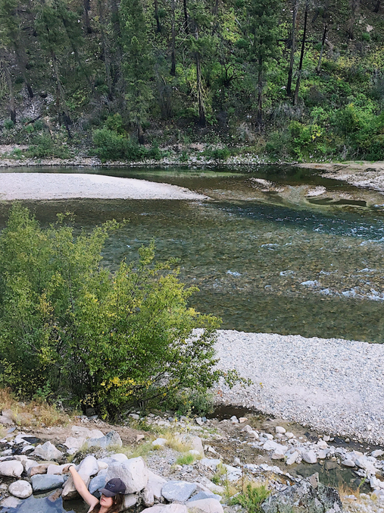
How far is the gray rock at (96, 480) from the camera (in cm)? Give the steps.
Edges: (107, 470), (88, 489)
Actual span: about 34.5 cm
Span in pixels = sqrt((107 - 88)^2 + (489 - 470)^2) = 27 px
Focal length: about 420 px
Distance from the camera = focal length * actual span / span in pixels = 420 * 34.5 / 27 = 536.7 cm
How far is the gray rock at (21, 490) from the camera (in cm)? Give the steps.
Edges: (8, 489), (32, 489)
Actual span: about 31.0 cm
Span in pixels = 32 - 8 = 24 px
Distance from the camera = focal length * actual span / span in pixels = 420 * 31.0 / 24 = 542.5 cm
